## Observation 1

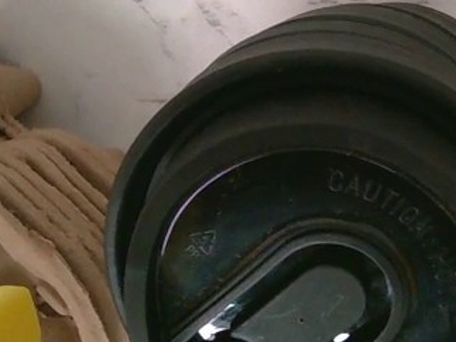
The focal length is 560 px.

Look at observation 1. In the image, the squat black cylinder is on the right.
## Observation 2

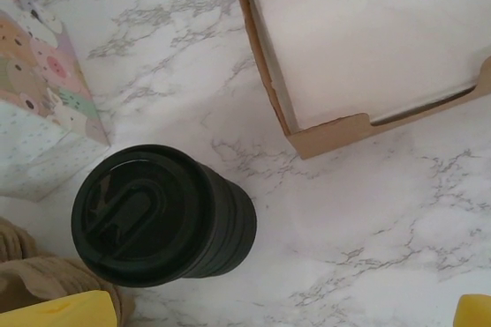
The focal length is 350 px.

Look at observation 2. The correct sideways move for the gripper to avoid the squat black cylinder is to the right.
